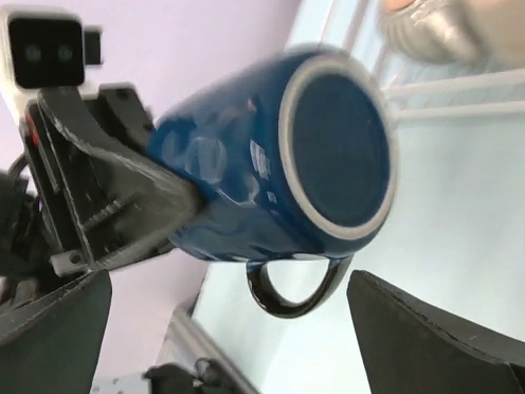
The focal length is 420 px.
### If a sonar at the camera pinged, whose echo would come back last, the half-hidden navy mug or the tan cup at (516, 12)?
the tan cup

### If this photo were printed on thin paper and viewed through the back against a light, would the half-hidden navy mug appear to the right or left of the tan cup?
right

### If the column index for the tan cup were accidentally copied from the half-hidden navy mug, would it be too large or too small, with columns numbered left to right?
too small

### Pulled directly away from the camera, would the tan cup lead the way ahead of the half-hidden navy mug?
yes

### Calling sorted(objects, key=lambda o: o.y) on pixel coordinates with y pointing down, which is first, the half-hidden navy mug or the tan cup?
the tan cup

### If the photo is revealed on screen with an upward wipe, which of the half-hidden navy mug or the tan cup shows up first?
the half-hidden navy mug

